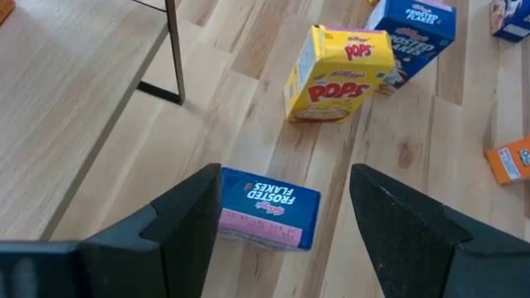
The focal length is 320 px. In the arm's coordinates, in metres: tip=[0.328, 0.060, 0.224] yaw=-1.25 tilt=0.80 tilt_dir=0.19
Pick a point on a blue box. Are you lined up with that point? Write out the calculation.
Blue box: at (269, 207)
Spot straight below the gripper: (255, 224)
Gap right in the image ≈ 0.009 m
Gap up in the image ≈ 0.012 m
Image right, in the arm's axes = (cos(yaw), sin(yaw)) = (cos(-1.25), sin(-1.25)) = (0.315, -0.949)
Image up, in the arm's axes = (-sin(yaw), cos(yaw)) = (0.949, 0.315)
Move = gap right × image right + gap up × image up = 0.009 × (0.315, -0.949) + 0.012 × (0.949, 0.315) = (0.014, -0.005) m
New position = tip + move = (0.328, 0.060) + (0.014, -0.005) = (0.342, 0.055) m
Distance to move = √(0.014² + (-0.005)²) = 0.015 m
Lined up (within 0.02 m)? 0.015 < 0.02, so yes
